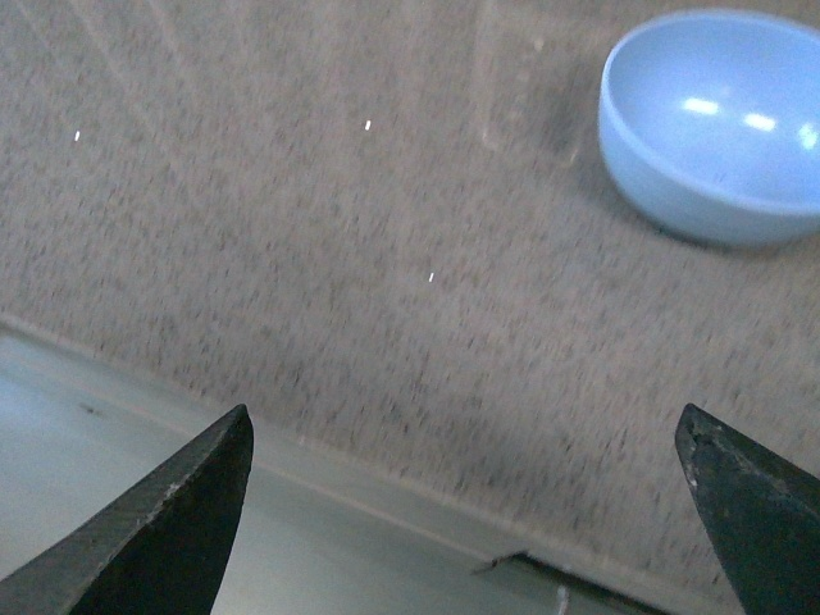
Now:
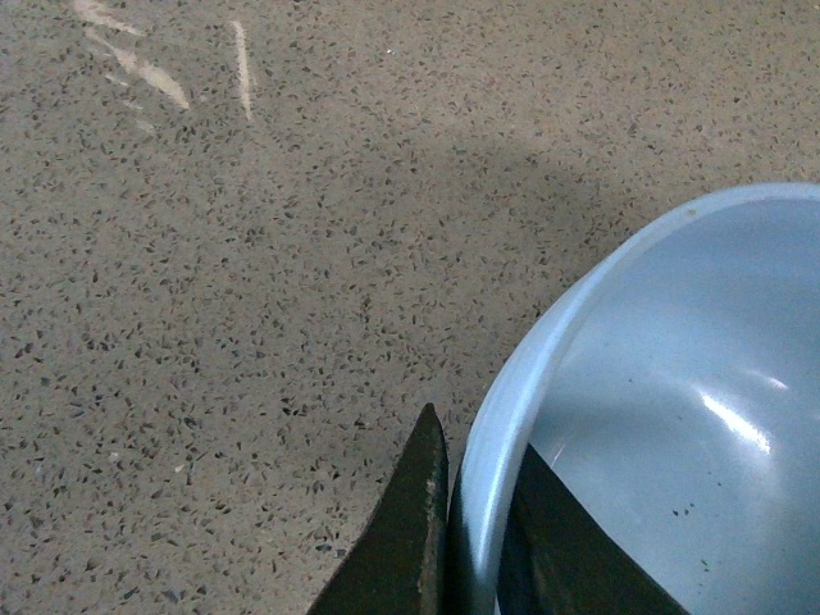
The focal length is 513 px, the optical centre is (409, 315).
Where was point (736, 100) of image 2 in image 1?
out of view
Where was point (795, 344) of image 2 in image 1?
out of view
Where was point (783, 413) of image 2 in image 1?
out of view
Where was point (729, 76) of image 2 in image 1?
out of view
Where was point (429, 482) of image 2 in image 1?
on the gripper
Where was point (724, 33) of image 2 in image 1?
out of view
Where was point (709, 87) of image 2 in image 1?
out of view
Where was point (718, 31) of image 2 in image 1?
out of view
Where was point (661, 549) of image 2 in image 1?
out of view
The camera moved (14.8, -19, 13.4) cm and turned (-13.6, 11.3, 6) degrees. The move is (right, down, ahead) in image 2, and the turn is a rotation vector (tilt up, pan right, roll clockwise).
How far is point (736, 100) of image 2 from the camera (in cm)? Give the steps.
Same point in image 1: out of view, so can't triangulate
Depth ≈ 21.1 cm
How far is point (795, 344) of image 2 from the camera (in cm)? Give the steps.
Same point in image 1: out of view, so can't triangulate
Depth ≈ 12.4 cm
